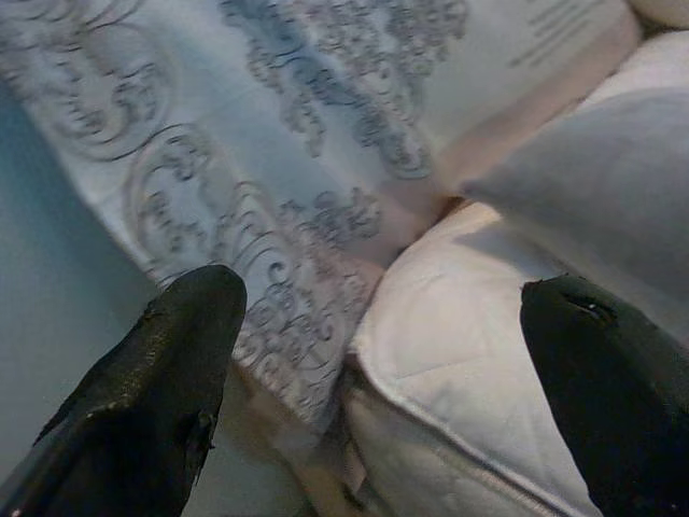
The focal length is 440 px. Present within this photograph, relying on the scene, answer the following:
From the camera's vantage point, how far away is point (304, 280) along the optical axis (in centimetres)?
39.9

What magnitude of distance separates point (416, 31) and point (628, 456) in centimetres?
53.4

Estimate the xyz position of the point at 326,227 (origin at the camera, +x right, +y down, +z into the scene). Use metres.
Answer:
(-0.022, -0.030, 0.439)

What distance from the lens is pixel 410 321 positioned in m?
0.445

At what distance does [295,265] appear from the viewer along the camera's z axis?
393 mm

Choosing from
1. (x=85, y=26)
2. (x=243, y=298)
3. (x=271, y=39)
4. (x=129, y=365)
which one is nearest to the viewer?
(x=129, y=365)

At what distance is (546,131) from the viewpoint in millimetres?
391

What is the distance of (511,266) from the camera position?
478mm

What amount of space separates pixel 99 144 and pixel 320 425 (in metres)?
0.310

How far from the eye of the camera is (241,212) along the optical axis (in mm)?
359

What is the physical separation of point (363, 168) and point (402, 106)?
101mm

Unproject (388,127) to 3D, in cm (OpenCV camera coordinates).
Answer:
(4.3, -14.4, 48.5)

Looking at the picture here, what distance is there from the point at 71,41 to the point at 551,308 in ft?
1.136

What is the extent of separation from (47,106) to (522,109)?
2.099 feet

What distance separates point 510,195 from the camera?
0.412 meters

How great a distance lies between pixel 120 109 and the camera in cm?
31.2

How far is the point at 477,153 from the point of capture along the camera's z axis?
631 mm

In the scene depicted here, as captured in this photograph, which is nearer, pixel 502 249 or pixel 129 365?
pixel 129 365

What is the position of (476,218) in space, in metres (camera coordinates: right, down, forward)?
(0.159, -0.050, 0.548)

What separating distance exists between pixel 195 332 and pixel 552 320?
68 millimetres

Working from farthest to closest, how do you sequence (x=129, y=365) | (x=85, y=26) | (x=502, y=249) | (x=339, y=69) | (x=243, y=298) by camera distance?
1. (x=502, y=249)
2. (x=339, y=69)
3. (x=85, y=26)
4. (x=243, y=298)
5. (x=129, y=365)

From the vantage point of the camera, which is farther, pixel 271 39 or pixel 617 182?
pixel 271 39

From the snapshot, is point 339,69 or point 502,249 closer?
point 339,69
